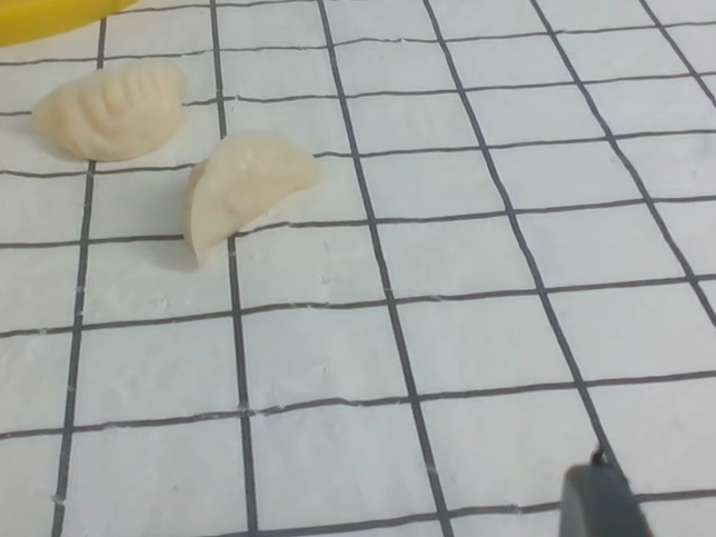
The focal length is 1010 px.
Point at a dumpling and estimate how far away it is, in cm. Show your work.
Position in the image: (111, 113)
Edge pixels: (38, 131), (183, 99)
Size in the image = √((183 − 38)² + (131 − 99)²) = 148 px
Physical size ≈ 5.3 cm
Depth = focal length × physical size ÷ size in the image = 1010 × 5.3 ÷ 148 = 36.2 cm
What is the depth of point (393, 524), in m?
0.251
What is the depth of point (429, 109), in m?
0.388
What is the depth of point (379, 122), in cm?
38.1
